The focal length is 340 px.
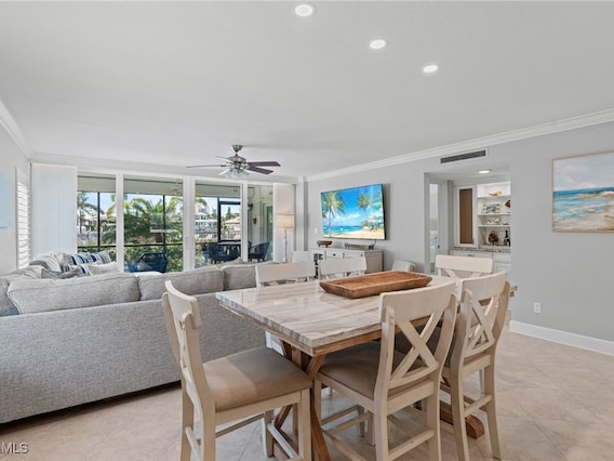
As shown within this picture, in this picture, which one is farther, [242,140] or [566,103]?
[242,140]

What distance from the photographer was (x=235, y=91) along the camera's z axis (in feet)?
9.07

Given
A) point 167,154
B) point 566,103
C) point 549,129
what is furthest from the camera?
point 167,154

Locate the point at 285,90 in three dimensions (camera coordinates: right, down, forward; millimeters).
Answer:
(-172, -1129, 2762)

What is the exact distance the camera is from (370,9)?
1739 mm

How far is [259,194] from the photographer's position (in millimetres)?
7319

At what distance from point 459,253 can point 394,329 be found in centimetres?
559

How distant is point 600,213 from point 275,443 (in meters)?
3.67

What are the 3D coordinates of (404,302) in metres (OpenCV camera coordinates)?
(0.37, 0.27, 1.29)

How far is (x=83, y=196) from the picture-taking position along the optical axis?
18.3 feet

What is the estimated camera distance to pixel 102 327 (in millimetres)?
2253

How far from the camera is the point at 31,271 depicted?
2.83 m

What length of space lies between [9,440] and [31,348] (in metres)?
0.52

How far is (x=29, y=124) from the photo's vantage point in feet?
12.0

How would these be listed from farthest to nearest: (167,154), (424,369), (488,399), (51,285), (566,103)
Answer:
(167,154) → (566,103) → (51,285) → (488,399) → (424,369)

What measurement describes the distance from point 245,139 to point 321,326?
332 cm

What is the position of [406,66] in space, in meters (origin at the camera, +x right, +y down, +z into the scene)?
(0.68, -1.12, 2.37)

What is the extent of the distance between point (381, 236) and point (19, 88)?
4.83 meters

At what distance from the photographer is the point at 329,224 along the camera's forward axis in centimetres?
680

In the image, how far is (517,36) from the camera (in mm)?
2005

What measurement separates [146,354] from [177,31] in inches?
82.4

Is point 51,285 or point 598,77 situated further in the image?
point 598,77

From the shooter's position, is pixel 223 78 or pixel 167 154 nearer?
pixel 223 78
